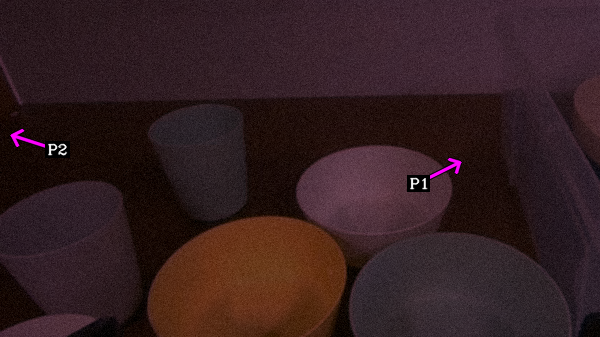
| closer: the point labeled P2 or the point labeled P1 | point labeled P1 |
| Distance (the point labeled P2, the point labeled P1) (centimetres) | 55 |
